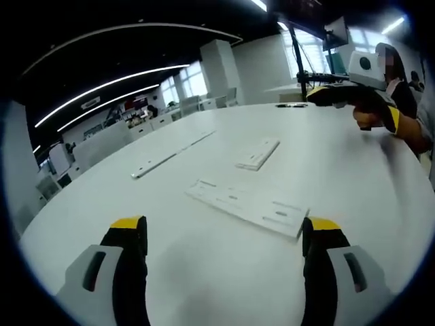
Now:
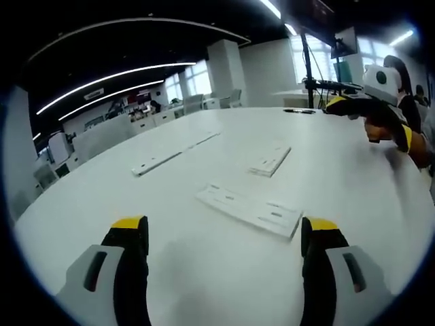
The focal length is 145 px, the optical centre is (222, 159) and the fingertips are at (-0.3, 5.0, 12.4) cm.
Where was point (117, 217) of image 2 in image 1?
[116, 218]
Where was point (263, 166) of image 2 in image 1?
[250, 160]
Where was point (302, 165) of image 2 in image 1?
[290, 157]
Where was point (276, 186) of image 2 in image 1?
[264, 180]
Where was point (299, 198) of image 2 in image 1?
[288, 191]
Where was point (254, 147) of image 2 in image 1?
[244, 143]
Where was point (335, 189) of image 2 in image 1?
[323, 179]
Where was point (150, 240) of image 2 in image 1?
[149, 240]
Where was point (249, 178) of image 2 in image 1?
[237, 173]
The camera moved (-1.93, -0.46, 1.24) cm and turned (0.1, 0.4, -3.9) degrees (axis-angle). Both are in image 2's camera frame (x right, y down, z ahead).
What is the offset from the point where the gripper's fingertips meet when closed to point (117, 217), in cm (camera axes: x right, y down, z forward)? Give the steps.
Same point in image 1: (116, 218)
Lens distortion: too large to triangulate
Depth by eye: about 16.6 cm
Right of the camera: about -16.3 cm
Down from the camera: about 9.0 cm
From the fingertips = (right, down, depth) - fingertips = (-16.3, 9.0, 16.6) - (-0.3, 5.0, 12.4) = (-16.0, 4.0, 4.2) cm
Would closing now pinch that exact spot? no
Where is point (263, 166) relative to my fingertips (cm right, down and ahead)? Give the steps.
Same point in image 1: (250, 160)
Lens distortion: small
With the camera's turn undone = (250, 160) rotated by (-0.1, -0.4, 3.9) degrees = (249, 162)
Parallax in x = 249 - 263 = -14 px
Pixels from centre = 249 - 222 = 27 px
Depth = (focal length * move right - pixels from centre * move ahead) / parallax = (145 * (-1.93) - 27 * 1.24) / (-14) = (-279.85 - 33.48) / (-14) = -313.33 / (-14) = 22.4 cm
Right of the camera: about 6.5 cm
Down from the camera: about 1.0 cm
From the fingertips = (right, down, depth) - fingertips = (6.5, 1.0, 22.4) - (-0.3, 5.0, 12.4) = (6.8, -4.0, 10.0) cm
Would closing now pinch that exact spot? no
